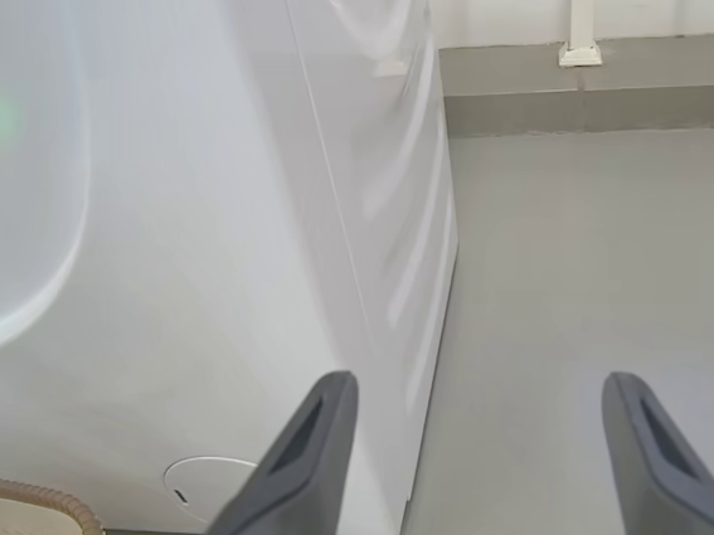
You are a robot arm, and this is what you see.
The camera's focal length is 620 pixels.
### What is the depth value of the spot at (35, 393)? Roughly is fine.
approximately 39 centimeters

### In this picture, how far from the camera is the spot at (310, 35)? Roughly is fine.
approximately 28 centimeters

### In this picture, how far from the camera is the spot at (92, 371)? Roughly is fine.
approximately 36 centimeters

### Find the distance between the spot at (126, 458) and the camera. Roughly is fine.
approximately 42 centimeters

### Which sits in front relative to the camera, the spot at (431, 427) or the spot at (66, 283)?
the spot at (66, 283)

